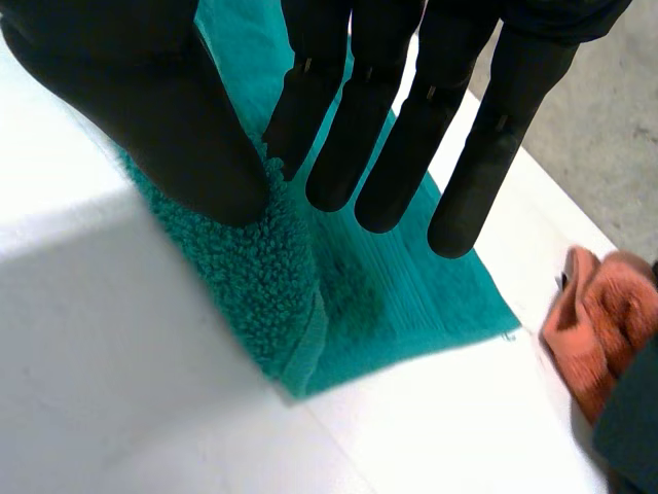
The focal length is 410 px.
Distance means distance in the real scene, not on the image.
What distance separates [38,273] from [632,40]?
605 millimetres

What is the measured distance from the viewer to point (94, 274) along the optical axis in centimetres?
11.3

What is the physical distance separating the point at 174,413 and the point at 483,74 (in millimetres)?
582

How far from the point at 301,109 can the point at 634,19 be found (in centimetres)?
52.5

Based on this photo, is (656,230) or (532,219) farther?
(656,230)

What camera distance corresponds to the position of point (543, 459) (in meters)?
0.18

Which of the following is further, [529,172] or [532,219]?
[529,172]

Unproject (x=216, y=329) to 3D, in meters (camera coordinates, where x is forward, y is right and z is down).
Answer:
(0.123, -0.033, 0.026)

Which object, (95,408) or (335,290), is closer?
(95,408)

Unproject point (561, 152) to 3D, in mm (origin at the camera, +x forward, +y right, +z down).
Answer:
(534, 314, -121)

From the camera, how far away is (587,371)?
22.2cm

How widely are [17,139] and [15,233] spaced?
0.117 feet

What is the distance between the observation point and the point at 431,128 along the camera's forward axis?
0.13 meters

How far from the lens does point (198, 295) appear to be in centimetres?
12.6

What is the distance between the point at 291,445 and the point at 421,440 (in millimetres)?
54

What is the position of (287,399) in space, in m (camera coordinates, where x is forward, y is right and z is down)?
(0.124, -0.012, 0.048)

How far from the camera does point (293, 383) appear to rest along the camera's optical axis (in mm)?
127

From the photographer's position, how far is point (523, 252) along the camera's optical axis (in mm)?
309

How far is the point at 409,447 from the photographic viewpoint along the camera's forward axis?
0.14m

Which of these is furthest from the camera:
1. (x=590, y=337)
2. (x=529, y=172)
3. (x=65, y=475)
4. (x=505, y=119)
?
(x=529, y=172)

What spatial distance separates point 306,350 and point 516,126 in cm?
9.4

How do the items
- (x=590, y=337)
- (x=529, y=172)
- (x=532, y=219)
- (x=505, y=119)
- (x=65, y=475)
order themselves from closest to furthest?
(x=65, y=475) < (x=505, y=119) < (x=590, y=337) < (x=532, y=219) < (x=529, y=172)

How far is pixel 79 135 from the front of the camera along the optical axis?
0.449 feet
